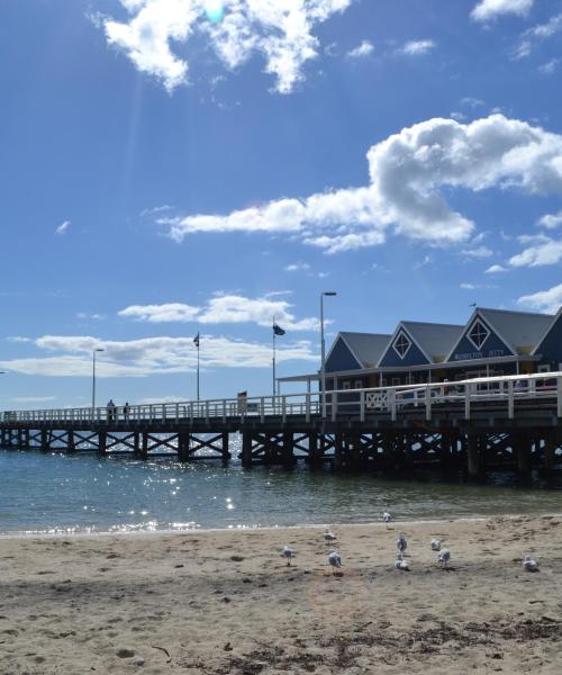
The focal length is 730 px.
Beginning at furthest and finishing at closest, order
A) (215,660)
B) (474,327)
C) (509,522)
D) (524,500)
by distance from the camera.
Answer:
(474,327) > (524,500) > (509,522) > (215,660)

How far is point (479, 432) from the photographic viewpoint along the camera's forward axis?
22.6m

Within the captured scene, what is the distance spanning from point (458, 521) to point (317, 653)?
28.4 ft

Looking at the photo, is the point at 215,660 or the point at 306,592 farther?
the point at 306,592

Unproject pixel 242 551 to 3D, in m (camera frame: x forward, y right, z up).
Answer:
(10.50, -0.56, -3.08)

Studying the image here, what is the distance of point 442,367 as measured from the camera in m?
39.1

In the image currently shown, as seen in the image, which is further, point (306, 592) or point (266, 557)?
point (266, 557)

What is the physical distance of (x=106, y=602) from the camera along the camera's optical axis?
7.49 metres

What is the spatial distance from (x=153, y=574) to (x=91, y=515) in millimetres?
9037

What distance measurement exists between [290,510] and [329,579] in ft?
31.1

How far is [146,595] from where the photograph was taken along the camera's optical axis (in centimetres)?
771

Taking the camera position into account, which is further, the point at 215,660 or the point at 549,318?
the point at 549,318

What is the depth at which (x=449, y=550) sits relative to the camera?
9570 mm

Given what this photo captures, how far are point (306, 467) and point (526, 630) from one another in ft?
86.4

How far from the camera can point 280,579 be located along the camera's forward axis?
834cm

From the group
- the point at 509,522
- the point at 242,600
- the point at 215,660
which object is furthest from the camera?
the point at 509,522

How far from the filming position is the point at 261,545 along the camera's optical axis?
11164mm

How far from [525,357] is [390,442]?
31.5ft

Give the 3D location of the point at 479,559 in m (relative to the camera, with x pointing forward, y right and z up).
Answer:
(9.16, 2.49, -2.79)

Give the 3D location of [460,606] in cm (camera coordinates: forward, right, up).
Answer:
(697, 171, -257)

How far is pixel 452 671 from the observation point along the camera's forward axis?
5.35 metres

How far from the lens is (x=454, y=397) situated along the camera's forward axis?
2334 centimetres

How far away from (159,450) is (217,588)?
48.7m
